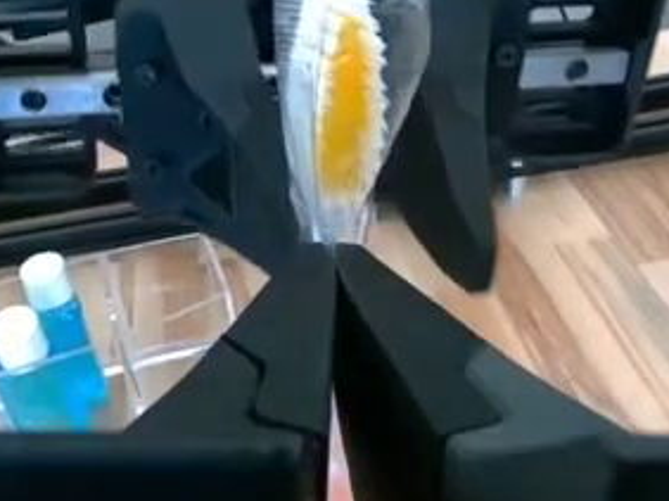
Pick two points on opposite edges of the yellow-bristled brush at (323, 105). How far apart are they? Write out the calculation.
Actual span ≈ 1.5 cm
Edges: (285, 105), (385, 105)
Span in the image = 385 − 285 = 100 px
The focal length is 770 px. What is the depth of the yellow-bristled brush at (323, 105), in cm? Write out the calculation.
Depth = focal length × actual span ÷ span in the image = 770 × 1.5 ÷ 100 = 11.6 cm
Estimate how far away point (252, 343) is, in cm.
7.4
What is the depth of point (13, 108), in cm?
18.8
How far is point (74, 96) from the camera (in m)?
0.189
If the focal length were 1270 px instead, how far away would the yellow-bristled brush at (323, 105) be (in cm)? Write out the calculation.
Depth = focal length × actual span ÷ span in the image = 1270 × 1.5 ÷ 100 = 19.1 cm
